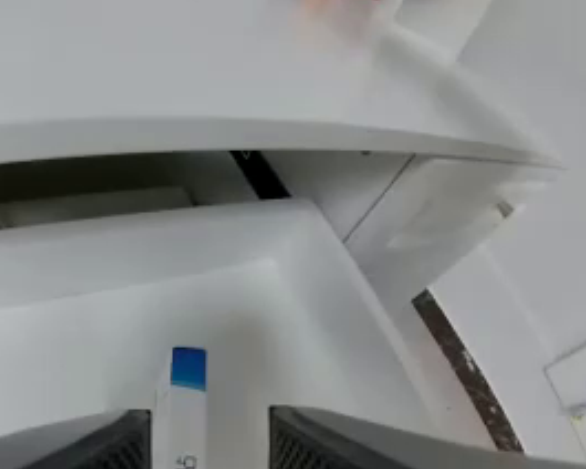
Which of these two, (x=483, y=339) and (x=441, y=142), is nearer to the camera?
(x=441, y=142)

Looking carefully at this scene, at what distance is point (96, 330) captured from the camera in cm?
21.6

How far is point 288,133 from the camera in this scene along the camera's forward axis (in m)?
0.145

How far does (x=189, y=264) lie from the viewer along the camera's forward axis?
0.898 feet

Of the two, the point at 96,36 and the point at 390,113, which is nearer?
the point at 96,36

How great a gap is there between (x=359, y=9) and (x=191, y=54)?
0.546 m

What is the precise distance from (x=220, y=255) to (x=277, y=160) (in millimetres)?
144

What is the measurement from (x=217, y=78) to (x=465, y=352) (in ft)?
4.208

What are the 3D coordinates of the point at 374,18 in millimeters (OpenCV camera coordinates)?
(171, -404, 581)

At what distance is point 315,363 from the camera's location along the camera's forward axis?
0.965 feet

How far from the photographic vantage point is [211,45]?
16.9cm

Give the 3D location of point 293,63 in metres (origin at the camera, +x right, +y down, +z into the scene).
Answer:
(0.004, -0.107, 0.198)

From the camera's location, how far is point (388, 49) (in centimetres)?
38.9

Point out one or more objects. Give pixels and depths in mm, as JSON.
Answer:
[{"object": "open drawer", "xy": [56, 326], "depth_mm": 201}]

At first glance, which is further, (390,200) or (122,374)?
(390,200)

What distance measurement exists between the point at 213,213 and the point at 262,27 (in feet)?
0.496

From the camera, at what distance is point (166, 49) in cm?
14.5

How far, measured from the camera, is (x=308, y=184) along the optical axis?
1.136 ft
